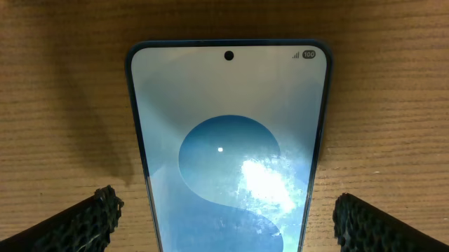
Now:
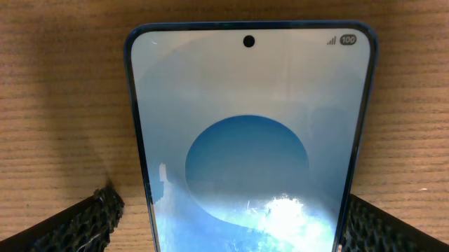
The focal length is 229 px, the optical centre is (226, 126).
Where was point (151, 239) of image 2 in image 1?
[150, 220]
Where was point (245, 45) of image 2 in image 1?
[226, 58]
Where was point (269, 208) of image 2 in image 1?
[250, 191]
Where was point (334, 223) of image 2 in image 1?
[303, 201]
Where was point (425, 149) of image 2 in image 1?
[376, 140]
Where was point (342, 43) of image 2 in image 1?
[304, 56]
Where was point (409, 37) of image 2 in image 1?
[360, 50]
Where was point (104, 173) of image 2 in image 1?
[108, 165]
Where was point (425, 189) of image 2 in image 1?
[378, 172]
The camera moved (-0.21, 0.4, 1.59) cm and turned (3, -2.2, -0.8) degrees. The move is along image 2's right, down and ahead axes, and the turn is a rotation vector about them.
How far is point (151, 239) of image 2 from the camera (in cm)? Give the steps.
Same point in image 1: (150, 220)
Lens distortion: small
Corrected for the turn = (150, 220) rotated by (-3, 2.2, 0.8) degrees = (157, 232)
Disparity in y = 232 - 239 = -7 px, too small to triangulate
Depth by eye: about 10.3 cm
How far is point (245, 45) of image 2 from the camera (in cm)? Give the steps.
Same point in image 1: (226, 58)
Lens distortion: small
Corrected for the turn = (226, 58) rotated by (-3, 2.2, 0.8) degrees = (236, 71)
Disparity in y = 71 - 45 = 26 px
Pixels from centre = 71 - 126 = -55 px
Depth = (focal length * move down - pixels from centre * move ahead) / disparity = (229 * 0.4 - (-55) * 1.59) / 26 = (91.6 - (-87.45)) / 26 = 179.05 / 26 = 6.9 cm
